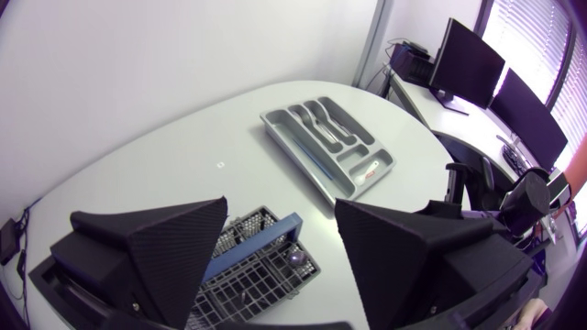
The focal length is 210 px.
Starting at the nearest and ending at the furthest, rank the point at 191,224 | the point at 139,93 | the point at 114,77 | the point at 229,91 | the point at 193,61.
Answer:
the point at 191,224 < the point at 114,77 < the point at 139,93 < the point at 193,61 < the point at 229,91

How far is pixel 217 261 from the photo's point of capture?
0.182 m

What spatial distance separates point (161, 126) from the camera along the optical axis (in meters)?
0.626

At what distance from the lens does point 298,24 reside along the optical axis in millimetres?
754

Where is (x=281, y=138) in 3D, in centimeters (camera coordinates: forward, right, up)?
(55.7, -1.0, 2.8)

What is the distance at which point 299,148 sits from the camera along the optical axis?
0.614 meters

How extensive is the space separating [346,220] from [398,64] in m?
1.445

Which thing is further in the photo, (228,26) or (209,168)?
(228,26)

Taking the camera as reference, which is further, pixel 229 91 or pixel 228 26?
pixel 229 91

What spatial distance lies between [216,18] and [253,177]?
491mm

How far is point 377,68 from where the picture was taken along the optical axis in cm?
137.9

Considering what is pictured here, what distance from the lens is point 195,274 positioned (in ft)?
0.224

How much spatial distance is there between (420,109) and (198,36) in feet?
3.525

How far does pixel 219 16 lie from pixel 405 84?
44.94 inches

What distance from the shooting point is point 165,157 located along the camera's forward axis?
0.529 meters

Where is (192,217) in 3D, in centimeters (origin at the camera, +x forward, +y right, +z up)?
(6.9, -3.4, -2.5)

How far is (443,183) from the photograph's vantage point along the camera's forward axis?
581 millimetres

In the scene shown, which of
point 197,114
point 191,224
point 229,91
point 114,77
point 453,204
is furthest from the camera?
point 229,91

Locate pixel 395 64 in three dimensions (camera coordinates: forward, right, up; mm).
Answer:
(1198, 760, 583)

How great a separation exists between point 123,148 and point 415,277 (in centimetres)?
73.9

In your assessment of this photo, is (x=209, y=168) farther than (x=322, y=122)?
No

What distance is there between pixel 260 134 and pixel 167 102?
32.9 cm

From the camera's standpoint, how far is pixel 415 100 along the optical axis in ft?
3.264
